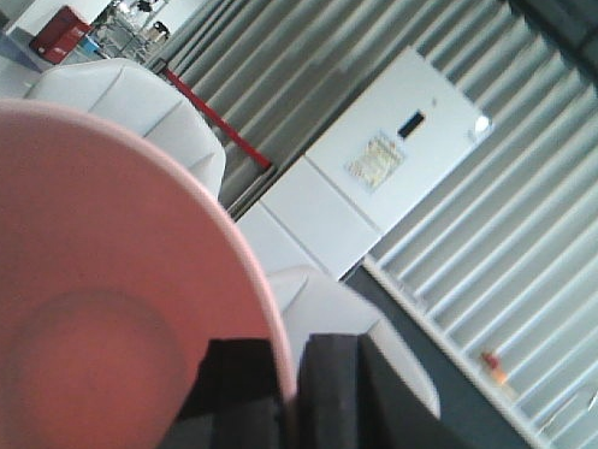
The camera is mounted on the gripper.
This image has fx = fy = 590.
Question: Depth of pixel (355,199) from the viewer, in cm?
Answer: 307.4 cm

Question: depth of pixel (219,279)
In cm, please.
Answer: 13.7 cm

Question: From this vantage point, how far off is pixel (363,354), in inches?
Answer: 4.0 in

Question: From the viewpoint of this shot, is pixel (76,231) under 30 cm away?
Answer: yes

